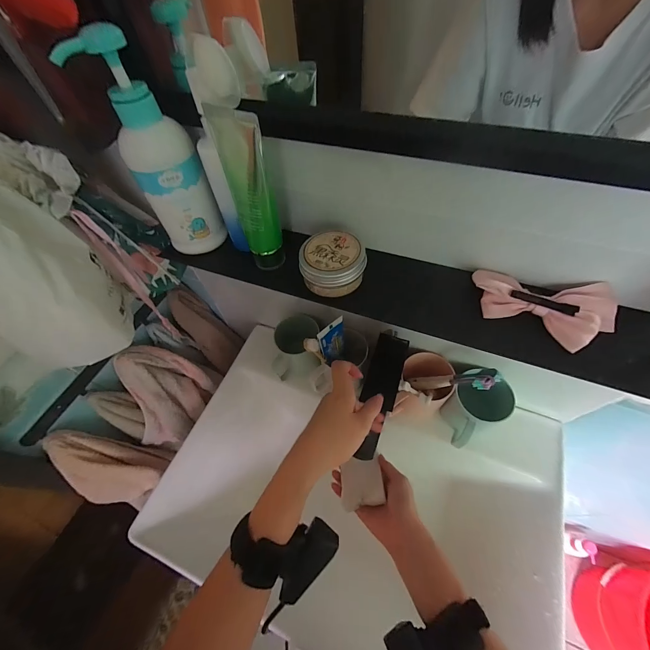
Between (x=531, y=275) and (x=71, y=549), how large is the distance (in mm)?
1710

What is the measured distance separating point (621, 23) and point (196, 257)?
68.0cm

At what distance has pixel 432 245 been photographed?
0.31 m

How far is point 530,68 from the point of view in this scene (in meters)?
0.49

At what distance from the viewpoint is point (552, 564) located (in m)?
0.40

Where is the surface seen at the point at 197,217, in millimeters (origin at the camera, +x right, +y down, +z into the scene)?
(-143, -120, 330)

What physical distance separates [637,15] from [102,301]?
820 millimetres

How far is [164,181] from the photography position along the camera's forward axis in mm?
290

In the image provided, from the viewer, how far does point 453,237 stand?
29.6cm

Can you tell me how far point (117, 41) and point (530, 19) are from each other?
593 mm

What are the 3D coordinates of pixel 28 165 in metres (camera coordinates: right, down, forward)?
(-0.335, -0.180, 0.332)

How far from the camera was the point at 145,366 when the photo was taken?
0.57 meters

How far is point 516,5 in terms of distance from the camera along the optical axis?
45.9 centimetres

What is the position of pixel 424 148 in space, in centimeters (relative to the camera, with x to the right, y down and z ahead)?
(7.4, -13.1, 21.8)

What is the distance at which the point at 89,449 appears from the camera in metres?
0.52

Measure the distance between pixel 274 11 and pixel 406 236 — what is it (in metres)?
1.31

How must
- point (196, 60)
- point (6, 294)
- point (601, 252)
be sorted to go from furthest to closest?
point (6, 294), point (601, 252), point (196, 60)

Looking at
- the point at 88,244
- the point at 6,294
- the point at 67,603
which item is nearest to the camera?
the point at 6,294

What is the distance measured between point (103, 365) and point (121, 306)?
214 mm

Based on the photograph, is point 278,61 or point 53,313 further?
point 278,61

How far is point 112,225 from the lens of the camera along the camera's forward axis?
39.0cm

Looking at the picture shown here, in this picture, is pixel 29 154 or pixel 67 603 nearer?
pixel 29 154

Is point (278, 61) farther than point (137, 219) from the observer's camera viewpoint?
Yes
